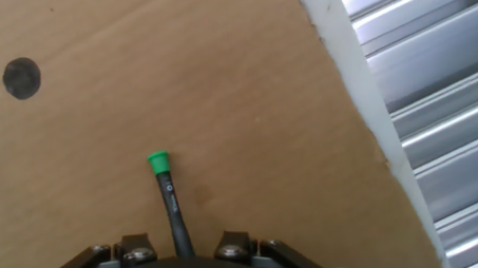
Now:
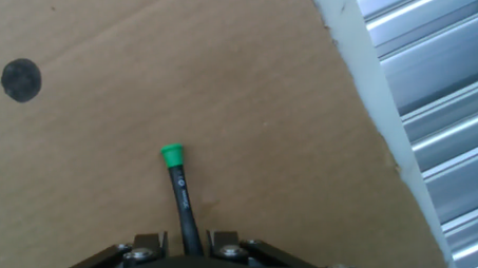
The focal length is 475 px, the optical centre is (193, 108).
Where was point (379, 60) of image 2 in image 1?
[366, 57]
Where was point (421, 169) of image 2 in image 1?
[413, 165]
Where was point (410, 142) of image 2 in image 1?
[400, 138]
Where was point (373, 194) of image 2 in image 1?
[364, 189]
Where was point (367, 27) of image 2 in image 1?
[353, 26]
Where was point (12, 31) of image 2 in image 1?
[12, 31]
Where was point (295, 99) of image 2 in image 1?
[285, 95]
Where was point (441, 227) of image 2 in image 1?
[435, 223]
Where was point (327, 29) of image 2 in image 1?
[314, 27]
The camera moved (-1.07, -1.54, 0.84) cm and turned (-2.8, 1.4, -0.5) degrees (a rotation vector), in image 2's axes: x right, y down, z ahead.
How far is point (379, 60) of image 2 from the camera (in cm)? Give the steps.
Same point in image 1: (366, 57)
Lens distortion: small
With the camera's turn undone = (366, 57) rotated by (2.8, -1.4, 0.5) degrees = (355, 35)
Shift in y = 35 - 60 = -25 px
Pixels from centre = 35 - 108 = -73 px
Depth = (focal length * move down - pixels from centre * move ahead) / shift = (475 * (-1.54) - (-73) * 0.84) / (-25) = (-731.5 - (-61.32)) / (-25) = -670.18 / (-25) = 26.8 cm
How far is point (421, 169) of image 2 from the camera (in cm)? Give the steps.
Same point in image 1: (413, 165)
Lens distortion: small
With the camera's turn undone = (413, 165) rotated by (2.8, -1.4, 0.5) degrees = (398, 143)
Shift in y = 143 - 169 = -26 px
Pixels from centre = 143 - 108 = 35 px
Depth = (focal length * move down - pixels from centre * move ahead) / shift = (475 * (-1.54) - 35 * 0.84) / (-26) = (-731.5 - 29.4) / (-26) = -760.9 / (-26) = 29.3 cm
